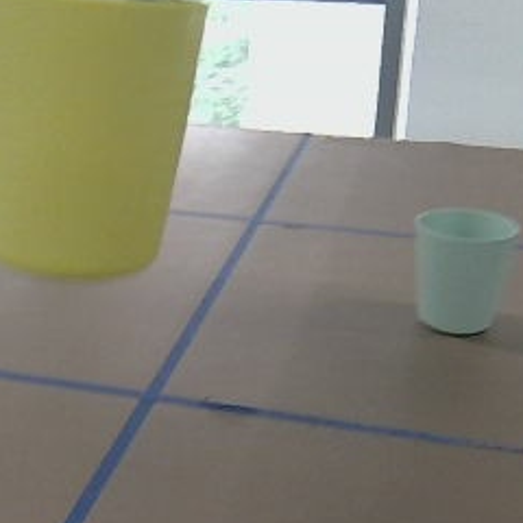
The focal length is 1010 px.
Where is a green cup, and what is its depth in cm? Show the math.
Pixel: (463, 245)
Opposite edges: (417, 272), (506, 272)
Span in pixels = 506 - 417 = 89 px
Physical span ≈ 7.0 cm
Depth = focal length · physical span / span in pixels = 1010 · 7.0 / 89 = 79.4 cm
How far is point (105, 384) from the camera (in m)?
0.749
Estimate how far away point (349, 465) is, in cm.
65.6
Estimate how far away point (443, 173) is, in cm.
128.6
